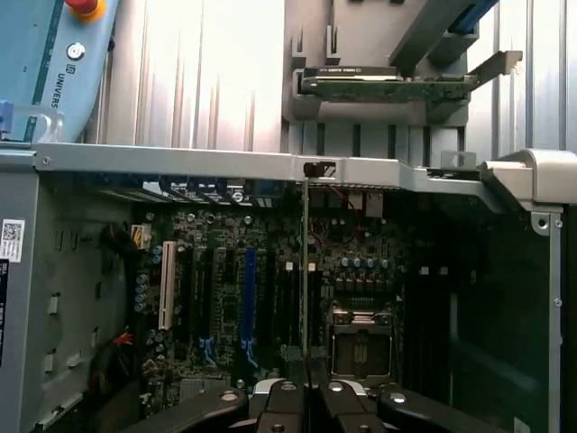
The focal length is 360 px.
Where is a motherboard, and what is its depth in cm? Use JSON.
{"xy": [219, 310], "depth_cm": 36.4}
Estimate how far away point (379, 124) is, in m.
0.396
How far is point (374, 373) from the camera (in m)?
0.364
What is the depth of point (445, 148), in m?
0.397
